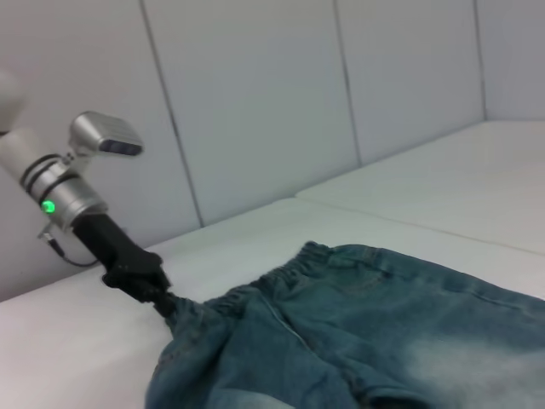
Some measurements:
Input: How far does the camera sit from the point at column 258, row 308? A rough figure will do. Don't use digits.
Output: Fifty-six centimetres
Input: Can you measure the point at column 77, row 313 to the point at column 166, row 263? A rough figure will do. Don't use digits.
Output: Seventeen centimetres
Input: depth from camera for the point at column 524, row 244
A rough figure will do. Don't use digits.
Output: Sixty-two centimetres
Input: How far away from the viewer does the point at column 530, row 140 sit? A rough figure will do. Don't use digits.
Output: One hundred five centimetres
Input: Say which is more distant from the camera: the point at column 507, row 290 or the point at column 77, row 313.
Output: The point at column 77, row 313
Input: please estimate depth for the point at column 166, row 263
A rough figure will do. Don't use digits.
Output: Eighty-six centimetres
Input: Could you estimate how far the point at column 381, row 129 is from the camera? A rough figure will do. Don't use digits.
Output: One hundred seventeen centimetres
